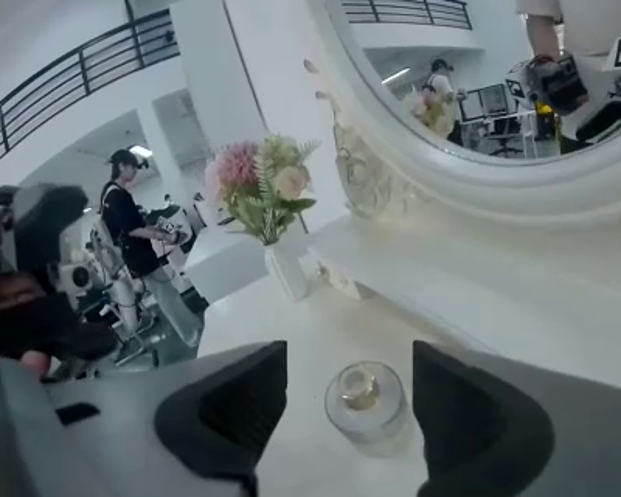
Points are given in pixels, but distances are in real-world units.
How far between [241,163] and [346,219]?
0.798 ft

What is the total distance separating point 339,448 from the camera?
0.191 metres

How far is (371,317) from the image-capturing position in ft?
1.080

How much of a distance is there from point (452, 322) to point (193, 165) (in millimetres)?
3331

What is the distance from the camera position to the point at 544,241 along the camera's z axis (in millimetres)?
141

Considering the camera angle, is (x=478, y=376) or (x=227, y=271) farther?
(x=227, y=271)

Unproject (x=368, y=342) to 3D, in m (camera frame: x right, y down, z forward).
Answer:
(0.074, 0.126, 0.294)

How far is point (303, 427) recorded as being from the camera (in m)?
0.225

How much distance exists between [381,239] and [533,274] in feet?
0.700

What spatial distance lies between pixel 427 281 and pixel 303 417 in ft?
0.671

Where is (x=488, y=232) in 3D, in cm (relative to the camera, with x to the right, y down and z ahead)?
(18.1, -1.5, 19.8)

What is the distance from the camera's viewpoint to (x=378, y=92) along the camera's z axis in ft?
0.921

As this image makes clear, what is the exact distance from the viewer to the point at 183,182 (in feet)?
8.809

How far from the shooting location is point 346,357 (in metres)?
0.287

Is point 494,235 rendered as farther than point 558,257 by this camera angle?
Yes

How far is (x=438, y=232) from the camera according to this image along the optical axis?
10.46 inches

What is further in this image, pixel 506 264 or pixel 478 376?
pixel 506 264

